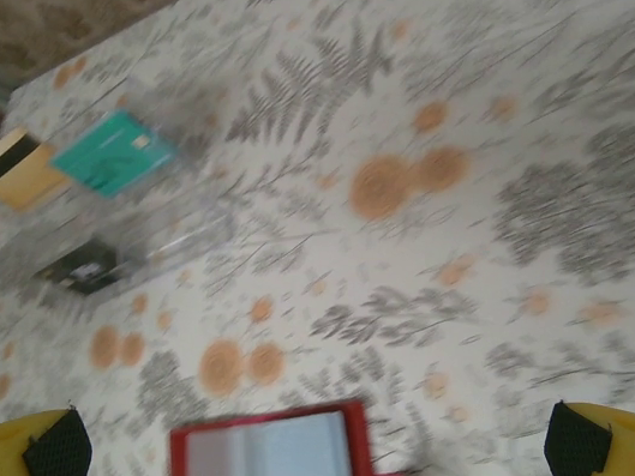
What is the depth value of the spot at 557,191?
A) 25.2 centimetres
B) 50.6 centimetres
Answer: A) 25.2 centimetres
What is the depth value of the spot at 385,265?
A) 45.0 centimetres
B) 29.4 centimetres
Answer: B) 29.4 centimetres
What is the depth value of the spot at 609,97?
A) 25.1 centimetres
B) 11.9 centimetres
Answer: A) 25.1 centimetres
